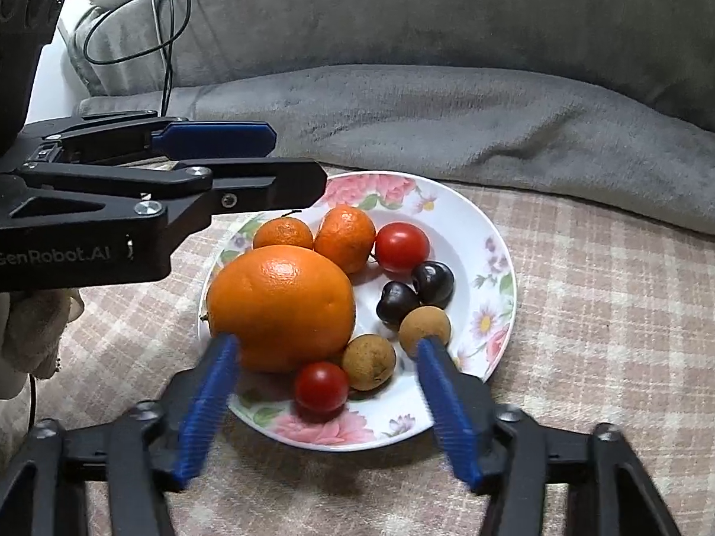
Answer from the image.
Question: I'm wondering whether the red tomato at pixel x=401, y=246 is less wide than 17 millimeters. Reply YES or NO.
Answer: NO

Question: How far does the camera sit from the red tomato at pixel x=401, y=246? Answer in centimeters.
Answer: 20.5 centimeters

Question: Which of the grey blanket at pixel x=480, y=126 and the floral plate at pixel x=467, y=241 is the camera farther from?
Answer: the grey blanket

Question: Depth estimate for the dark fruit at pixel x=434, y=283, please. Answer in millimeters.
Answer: 190 millimeters

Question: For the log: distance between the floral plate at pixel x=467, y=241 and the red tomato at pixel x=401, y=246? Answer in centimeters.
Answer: 4.0 centimeters

